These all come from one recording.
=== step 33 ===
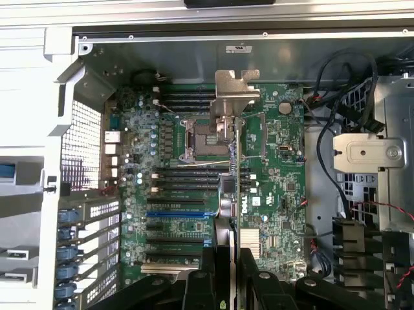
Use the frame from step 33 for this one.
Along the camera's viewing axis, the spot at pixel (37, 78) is 45 cm out.
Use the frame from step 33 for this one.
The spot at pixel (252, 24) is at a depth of 25 cm.
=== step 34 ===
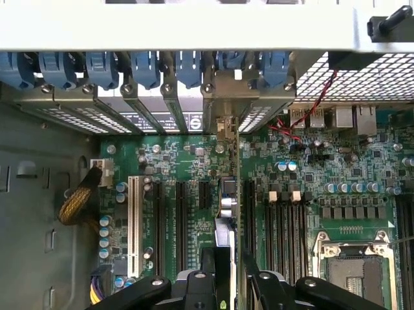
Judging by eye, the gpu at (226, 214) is 14 cm from the camera.
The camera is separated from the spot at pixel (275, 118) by 23 cm.
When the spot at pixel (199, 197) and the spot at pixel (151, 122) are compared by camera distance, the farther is the spot at pixel (199, 197).
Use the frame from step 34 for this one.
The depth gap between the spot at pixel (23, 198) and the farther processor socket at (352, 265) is 8 cm.
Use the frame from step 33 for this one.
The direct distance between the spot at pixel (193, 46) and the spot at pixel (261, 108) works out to 16 cm.
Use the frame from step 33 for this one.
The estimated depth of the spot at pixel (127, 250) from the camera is 40 cm.
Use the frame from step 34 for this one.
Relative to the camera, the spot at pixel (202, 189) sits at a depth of 23 cm.
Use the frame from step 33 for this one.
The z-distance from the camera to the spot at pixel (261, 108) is 40 cm.
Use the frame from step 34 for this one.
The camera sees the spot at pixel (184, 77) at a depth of 12 cm.
